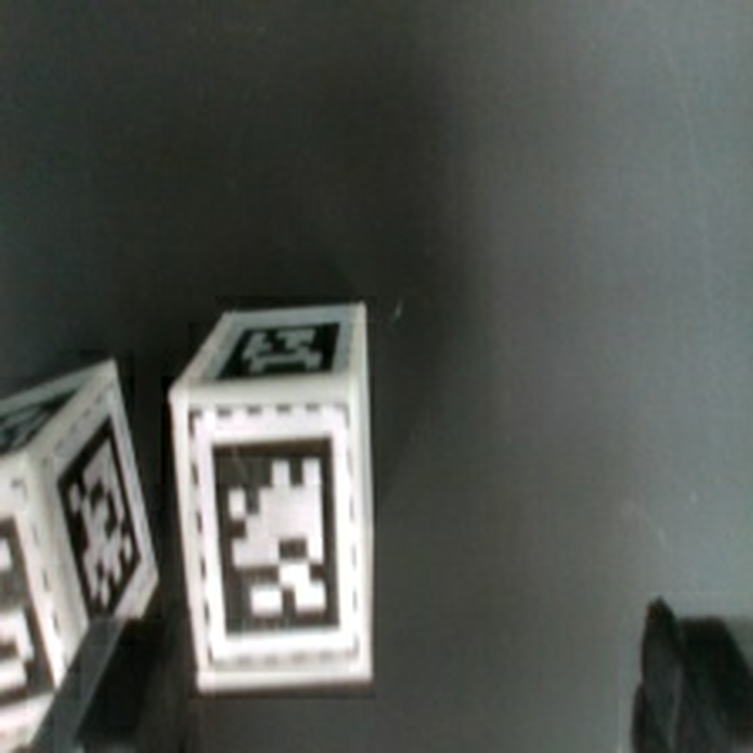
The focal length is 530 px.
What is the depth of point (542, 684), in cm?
12.8
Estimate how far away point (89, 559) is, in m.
0.10
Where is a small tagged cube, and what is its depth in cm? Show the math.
Position in the image: (270, 418)
Endpoints: (183, 502), (367, 495)
Size in the image = √((367 - 183)² + (502 - 495)²) = 184 px
True size ≈ 3.0 cm
Depth = focal length × true size / size in the image = 530 × 3.0 / 184 = 8.6 cm
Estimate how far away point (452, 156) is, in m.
0.11
